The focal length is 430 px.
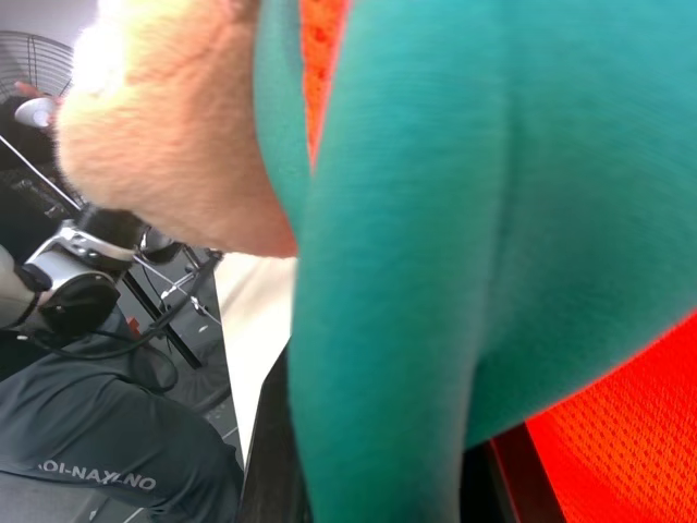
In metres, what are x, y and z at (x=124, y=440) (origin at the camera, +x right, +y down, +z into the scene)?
(-0.359, 0.295, 0.700)

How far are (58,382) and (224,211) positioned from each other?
2.470 ft

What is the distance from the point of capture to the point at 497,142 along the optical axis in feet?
0.17

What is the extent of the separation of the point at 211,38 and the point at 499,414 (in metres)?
0.07

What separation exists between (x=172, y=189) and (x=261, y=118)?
2.4 centimetres

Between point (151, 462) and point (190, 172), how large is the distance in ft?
2.59

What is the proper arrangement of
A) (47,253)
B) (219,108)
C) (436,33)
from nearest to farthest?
1. (436,33)
2. (219,108)
3. (47,253)

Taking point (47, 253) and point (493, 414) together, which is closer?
point (493, 414)

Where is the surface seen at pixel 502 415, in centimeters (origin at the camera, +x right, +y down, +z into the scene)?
(2.3, 2.2, 6.2)

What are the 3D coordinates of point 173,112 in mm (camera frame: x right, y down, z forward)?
(-30, -26, 75)

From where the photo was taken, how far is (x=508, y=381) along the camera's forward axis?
6.1cm

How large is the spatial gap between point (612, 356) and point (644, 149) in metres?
0.03

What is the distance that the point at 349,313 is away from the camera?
5.3cm

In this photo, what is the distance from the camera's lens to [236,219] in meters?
0.09

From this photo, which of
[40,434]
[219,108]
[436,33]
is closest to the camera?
[436,33]

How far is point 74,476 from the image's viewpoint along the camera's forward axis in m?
0.67

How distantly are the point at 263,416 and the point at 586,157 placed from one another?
5.7 centimetres

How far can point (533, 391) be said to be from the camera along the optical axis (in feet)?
0.20

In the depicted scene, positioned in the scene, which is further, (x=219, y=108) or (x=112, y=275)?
(x=112, y=275)

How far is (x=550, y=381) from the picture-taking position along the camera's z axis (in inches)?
2.40

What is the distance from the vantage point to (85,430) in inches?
26.38

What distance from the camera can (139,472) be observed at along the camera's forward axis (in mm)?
708

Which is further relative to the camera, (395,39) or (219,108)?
(219,108)
